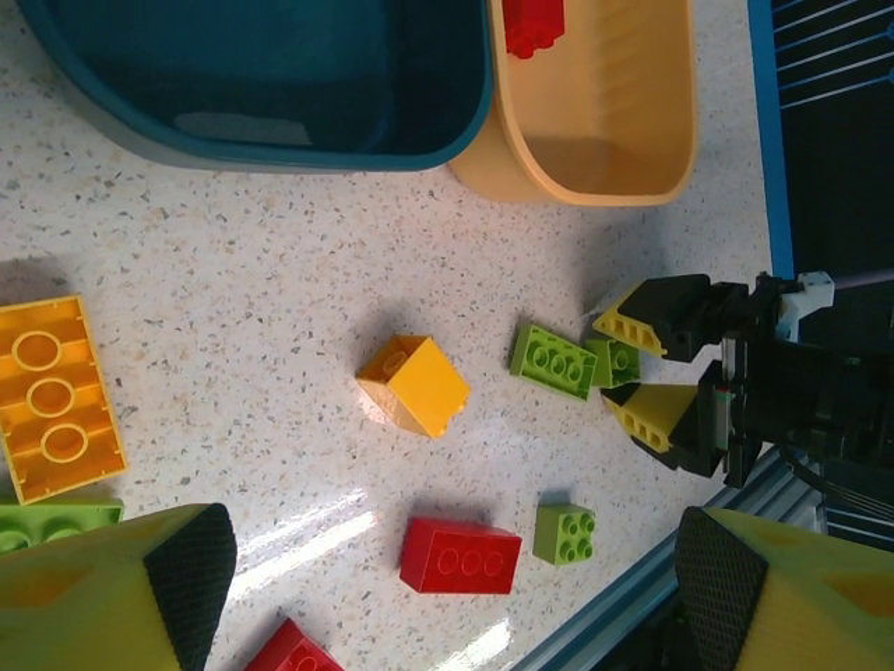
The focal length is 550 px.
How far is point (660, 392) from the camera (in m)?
0.366
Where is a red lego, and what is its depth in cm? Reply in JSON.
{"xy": [451, 558], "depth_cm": 27.8}
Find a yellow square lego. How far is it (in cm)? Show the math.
Pixel: (414, 383)
Edges: (381, 349), (450, 418)
Size in pixels = √((450 − 381)² + (418 − 349)²) = 98 px
True size ≈ 4.8 cm
Depth = focal length × true size / size in pixels = 550 × 4.8 / 98 = 26.9 cm
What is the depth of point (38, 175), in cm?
19.2
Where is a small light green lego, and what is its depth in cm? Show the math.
Pixel: (563, 534)
Edges: (564, 505), (564, 564)
Size in pixels = 564 − 505 = 59 px
True size ≈ 3.4 cm
Depth = focal length × true size / size in pixels = 550 × 3.4 / 59 = 31.7 cm
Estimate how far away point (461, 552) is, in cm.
28.2
